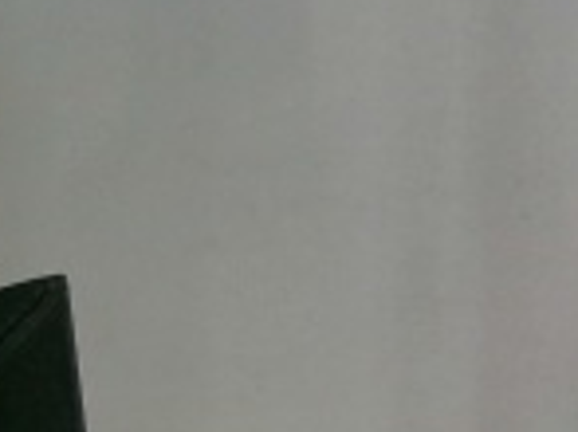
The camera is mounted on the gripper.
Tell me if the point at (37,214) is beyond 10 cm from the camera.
Yes.

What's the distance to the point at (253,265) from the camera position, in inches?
8.9 in.

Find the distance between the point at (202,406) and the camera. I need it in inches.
9.0 in.

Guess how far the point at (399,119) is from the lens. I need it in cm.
22.1 cm.

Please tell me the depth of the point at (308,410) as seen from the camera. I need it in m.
0.224 m.

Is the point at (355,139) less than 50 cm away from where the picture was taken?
Yes.

